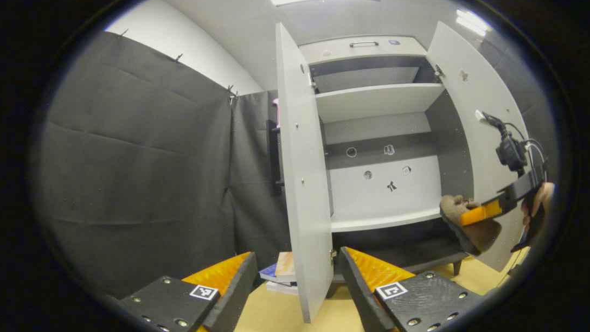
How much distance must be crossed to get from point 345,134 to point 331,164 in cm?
16.2

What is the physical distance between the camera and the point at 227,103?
128.9 cm

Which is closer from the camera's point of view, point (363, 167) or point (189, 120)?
point (363, 167)

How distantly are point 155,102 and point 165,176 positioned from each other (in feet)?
1.644

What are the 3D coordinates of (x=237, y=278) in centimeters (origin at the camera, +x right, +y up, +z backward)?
(-4.3, -9.6, -10.0)

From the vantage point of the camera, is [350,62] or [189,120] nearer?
[350,62]

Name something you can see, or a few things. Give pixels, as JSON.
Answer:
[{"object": "wooden table", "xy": [282, 320]}]

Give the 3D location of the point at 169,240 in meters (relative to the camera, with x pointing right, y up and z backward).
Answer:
(-0.669, -0.452, -0.663)

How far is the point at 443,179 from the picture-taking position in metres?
0.523

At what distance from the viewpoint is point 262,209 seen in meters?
1.100

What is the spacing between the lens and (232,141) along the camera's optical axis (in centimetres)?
120.4

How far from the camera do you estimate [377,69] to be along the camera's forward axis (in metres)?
0.572

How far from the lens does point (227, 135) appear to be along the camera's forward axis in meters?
1.219

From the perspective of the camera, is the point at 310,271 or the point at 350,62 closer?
the point at 310,271

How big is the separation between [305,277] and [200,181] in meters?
0.938

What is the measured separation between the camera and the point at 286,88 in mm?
275

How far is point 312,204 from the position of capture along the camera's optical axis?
31.9cm

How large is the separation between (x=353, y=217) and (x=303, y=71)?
2.137ft
